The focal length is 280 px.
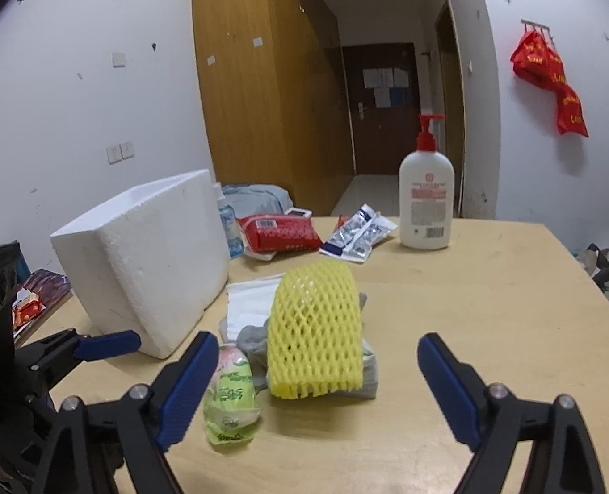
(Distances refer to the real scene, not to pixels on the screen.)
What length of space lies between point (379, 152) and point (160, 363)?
159.80 inches

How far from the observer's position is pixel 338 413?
18.5 centimetres

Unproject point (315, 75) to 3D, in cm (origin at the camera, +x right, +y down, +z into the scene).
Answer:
(7.8, -155.7, 212.3)

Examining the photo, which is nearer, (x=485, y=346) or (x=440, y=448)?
(x=440, y=448)

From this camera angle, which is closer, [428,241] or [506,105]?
[428,241]

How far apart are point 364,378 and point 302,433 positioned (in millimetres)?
65

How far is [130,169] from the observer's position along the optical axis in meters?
1.181

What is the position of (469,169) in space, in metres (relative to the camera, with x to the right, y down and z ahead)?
(1.278, -0.621, 1.798)

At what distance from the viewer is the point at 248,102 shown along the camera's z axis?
1559 millimetres

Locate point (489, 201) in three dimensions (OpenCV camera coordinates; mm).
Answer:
(1144, -302, 1407)

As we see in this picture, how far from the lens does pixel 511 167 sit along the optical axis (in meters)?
1.143

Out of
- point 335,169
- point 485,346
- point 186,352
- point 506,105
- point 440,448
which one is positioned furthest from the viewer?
point 335,169

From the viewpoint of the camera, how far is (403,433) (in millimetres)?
157

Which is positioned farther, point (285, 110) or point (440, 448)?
point (285, 110)

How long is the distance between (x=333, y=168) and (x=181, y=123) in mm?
1685

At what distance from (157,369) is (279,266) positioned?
23.0 centimetres

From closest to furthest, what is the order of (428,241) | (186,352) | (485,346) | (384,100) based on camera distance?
1. (186,352)
2. (485,346)
3. (428,241)
4. (384,100)

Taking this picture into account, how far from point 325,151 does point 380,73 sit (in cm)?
199.1

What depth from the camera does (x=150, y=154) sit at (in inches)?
51.04

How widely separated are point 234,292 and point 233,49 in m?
1.752

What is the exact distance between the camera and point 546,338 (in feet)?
0.621

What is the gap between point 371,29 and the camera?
9.623ft

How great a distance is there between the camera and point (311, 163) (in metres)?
2.101
